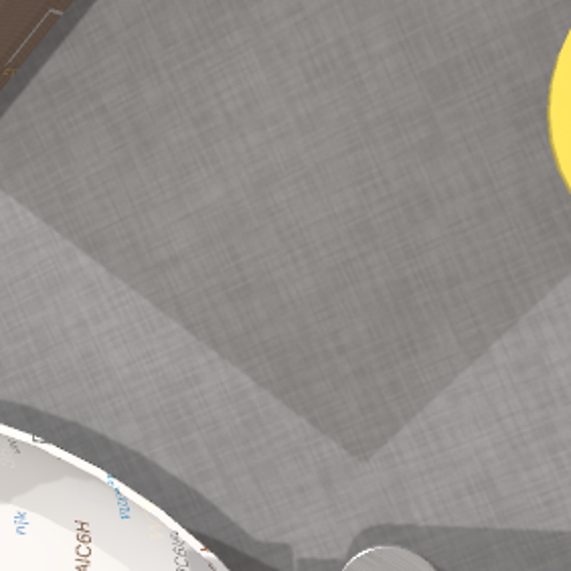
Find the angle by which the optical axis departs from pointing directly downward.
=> Approximately 14 degrees
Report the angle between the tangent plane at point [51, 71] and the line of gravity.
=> Approximately 90 degrees
